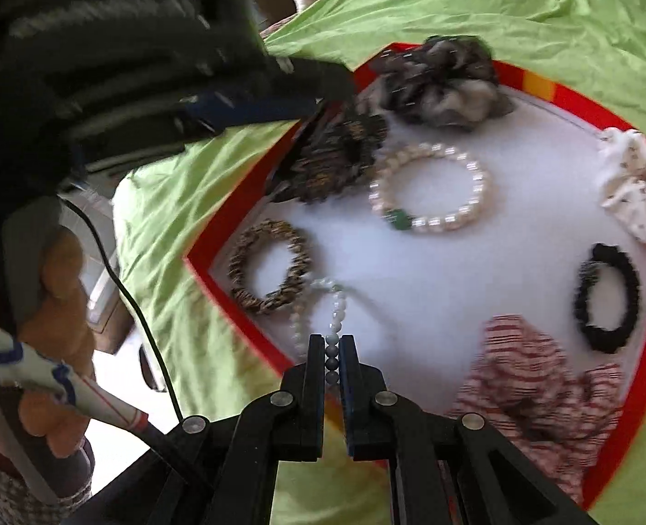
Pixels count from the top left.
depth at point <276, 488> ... 0.10m
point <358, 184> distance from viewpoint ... 0.17m
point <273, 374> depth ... 0.14m
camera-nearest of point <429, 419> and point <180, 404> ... Point <429, 419>
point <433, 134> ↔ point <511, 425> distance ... 0.18m
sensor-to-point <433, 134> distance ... 0.17m
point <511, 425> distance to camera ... 0.07m
